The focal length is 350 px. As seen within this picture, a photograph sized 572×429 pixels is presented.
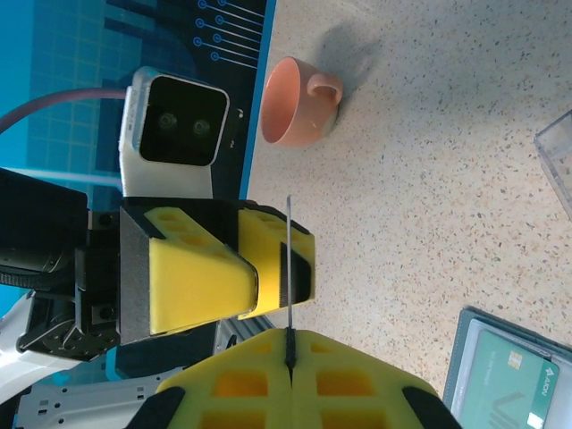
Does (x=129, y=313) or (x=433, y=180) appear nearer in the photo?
(x=129, y=313)

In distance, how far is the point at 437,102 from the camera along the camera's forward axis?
33.7cm

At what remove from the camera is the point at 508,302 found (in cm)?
26.5

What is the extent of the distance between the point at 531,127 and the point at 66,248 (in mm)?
333

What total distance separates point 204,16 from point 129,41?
6.34 inches

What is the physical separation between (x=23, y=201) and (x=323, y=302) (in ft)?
1.19

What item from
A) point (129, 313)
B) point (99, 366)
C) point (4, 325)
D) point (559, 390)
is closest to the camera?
point (129, 313)

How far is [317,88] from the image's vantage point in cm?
42.8

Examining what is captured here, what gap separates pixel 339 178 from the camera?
0.47 meters

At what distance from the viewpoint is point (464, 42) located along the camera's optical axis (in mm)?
314

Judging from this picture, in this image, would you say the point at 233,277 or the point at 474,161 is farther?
the point at 474,161

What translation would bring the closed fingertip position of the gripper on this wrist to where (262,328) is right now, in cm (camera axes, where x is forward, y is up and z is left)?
(52.3, -16.0, 4.5)

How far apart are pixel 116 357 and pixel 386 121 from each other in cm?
70.9

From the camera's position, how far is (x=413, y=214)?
0.35 m

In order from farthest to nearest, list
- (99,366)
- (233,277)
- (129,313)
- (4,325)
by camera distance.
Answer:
(99,366) > (4,325) > (129,313) > (233,277)

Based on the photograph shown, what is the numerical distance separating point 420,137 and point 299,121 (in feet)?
0.51

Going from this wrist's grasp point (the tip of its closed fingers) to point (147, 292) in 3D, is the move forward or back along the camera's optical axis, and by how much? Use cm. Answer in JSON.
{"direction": "forward", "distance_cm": 3.2}

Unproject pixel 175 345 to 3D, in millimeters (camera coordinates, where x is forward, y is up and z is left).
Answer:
(814, -298, 261)

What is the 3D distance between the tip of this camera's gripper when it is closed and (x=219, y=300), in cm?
3.8

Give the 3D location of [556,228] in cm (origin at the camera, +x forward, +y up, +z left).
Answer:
(24.0, -0.7, -18.7)

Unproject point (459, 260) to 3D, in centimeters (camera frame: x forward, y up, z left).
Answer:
(30.3, -3.7, -15.0)

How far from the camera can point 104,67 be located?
0.66 meters

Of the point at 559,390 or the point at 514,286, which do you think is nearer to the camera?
the point at 559,390

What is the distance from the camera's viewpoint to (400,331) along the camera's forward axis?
13.93 inches

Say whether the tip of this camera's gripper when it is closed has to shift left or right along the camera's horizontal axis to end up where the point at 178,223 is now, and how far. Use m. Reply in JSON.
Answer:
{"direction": "left", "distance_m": 0.046}

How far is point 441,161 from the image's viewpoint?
1.075ft

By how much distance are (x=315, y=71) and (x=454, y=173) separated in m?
0.22
